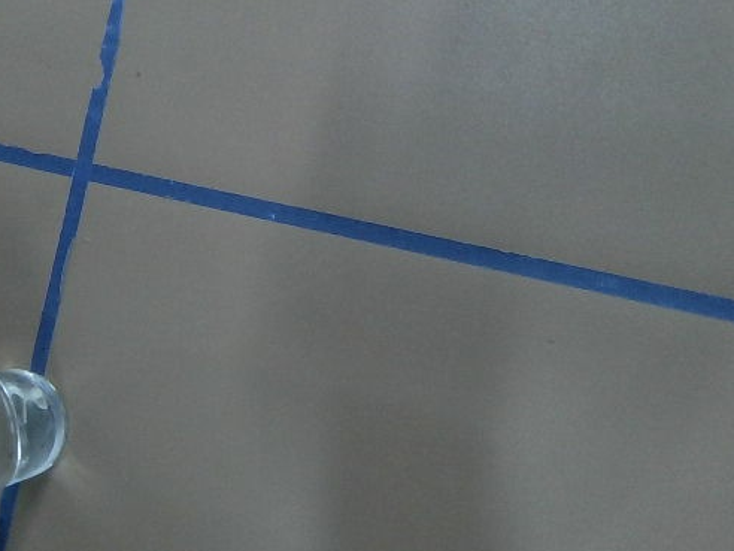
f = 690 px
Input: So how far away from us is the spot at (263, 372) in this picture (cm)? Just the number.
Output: 35.6
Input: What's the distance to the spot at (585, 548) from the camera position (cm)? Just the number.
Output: 33.0
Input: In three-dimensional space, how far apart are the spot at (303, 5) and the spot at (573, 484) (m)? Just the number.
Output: 0.274
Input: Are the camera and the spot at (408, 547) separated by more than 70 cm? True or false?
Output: false
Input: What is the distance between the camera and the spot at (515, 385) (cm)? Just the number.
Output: 33.6
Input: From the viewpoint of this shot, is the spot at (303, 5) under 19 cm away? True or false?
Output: false
